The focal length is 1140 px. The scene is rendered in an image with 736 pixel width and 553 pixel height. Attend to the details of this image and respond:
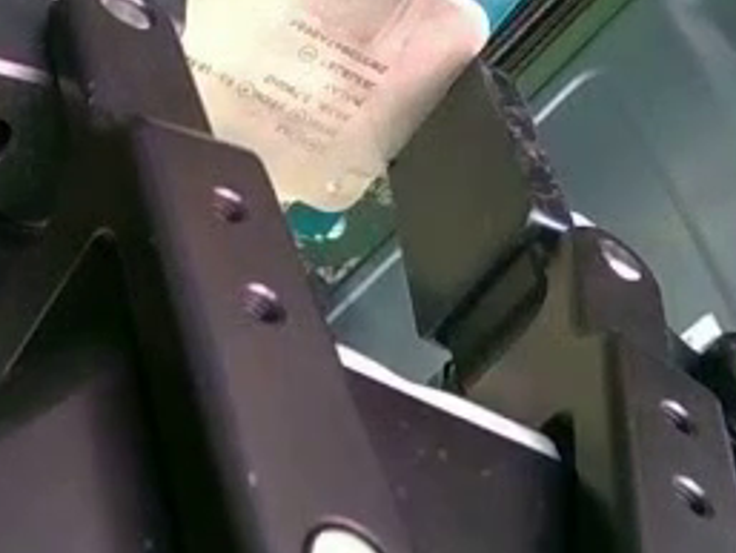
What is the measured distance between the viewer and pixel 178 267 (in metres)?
0.081

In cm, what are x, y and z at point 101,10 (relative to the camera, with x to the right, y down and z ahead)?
(-2.6, -2.6, 10.8)

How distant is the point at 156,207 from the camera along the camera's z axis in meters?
0.085

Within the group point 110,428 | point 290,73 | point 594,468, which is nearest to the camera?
point 110,428

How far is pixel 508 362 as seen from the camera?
0.124 meters

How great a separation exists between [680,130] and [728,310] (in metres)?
0.054

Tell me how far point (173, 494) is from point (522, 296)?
0.066 metres

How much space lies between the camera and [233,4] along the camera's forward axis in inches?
5.65

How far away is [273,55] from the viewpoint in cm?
14.9

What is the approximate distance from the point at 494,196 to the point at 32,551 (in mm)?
86

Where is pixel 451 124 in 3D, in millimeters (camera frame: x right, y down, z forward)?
(11, -21, 155)

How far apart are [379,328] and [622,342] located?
22.7 centimetres

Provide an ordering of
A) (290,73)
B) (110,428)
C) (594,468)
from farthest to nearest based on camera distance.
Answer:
1. (290,73)
2. (594,468)
3. (110,428)

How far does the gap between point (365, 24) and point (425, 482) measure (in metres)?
0.077

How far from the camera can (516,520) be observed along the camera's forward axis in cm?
9.2

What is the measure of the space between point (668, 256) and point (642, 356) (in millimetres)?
151

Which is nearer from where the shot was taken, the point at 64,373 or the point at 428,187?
the point at 64,373

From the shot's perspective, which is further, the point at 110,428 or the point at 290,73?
the point at 290,73

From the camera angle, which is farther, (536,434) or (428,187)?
(428,187)

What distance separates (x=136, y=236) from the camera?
0.279 feet

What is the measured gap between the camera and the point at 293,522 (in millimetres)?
68

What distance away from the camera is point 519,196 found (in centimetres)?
13.6

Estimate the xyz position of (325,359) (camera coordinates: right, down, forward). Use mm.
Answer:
(-3, 6, 82)
